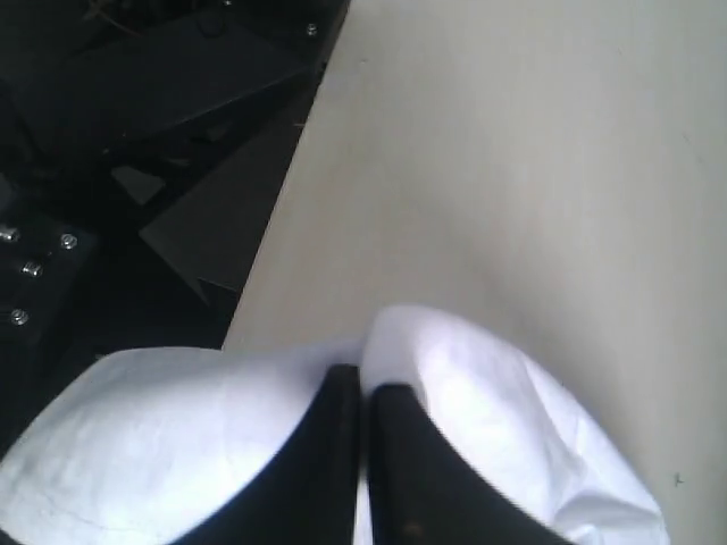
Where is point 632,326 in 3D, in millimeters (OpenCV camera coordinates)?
(207, 58, 432)

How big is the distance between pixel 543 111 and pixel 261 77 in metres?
0.254

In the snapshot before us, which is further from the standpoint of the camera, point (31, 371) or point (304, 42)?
point (304, 42)

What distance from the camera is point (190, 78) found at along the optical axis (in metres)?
0.480

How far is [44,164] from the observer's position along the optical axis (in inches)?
17.43

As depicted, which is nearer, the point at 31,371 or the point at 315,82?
the point at 31,371

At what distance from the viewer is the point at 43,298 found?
0.330 meters

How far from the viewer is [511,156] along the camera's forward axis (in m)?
0.480

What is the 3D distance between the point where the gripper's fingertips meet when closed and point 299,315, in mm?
259

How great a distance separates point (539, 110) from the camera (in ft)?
1.679

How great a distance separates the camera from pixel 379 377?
4.27 inches

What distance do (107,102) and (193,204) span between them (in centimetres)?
11.2

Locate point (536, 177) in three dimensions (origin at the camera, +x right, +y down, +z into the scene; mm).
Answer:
(148, -61, 477)

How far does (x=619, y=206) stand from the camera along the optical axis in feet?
1.582

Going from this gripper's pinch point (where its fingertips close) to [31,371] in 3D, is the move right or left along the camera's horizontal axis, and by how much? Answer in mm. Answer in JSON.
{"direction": "left", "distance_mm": 185}

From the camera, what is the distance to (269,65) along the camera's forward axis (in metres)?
0.484

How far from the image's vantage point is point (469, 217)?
44.2cm

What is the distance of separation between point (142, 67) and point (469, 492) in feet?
1.604

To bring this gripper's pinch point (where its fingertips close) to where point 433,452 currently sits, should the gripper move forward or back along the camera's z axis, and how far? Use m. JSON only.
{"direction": "back", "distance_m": 0.038}

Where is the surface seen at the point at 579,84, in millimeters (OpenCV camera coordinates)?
(208, -158, 539)

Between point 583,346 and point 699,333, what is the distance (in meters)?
0.107

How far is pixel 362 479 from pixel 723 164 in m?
0.560

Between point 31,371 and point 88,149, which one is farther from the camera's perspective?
point 88,149

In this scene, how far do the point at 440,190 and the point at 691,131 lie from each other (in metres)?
0.280

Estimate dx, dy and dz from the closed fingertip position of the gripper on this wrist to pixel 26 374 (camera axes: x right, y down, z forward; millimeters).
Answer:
(-187, 37, 195)
